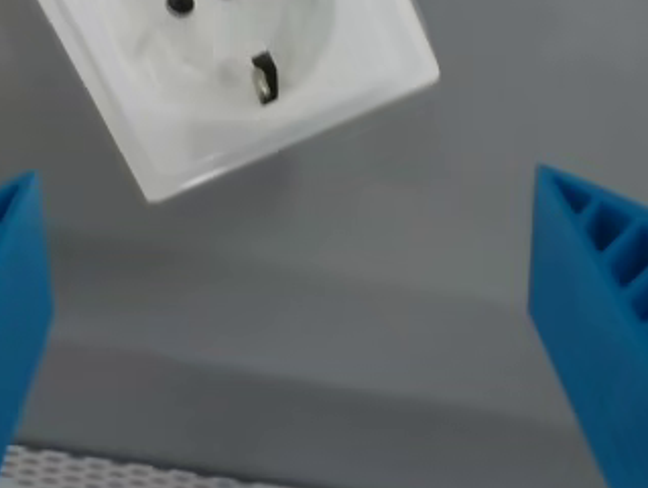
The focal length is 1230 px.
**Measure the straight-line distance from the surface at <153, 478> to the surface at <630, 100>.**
In the real scene, the surface at <153, 478> and the surface at <630, 100> are separated by 145mm, point to point.

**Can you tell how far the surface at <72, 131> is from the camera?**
The surface at <72, 131> is at a depth of 272mm.

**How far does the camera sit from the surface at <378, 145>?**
Measured from the camera, the surface at <378, 145> is 276mm away.

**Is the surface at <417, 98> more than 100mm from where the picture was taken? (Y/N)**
Y

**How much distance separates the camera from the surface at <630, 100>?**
Relative to the camera, the surface at <630, 100> sits at a depth of 274mm.

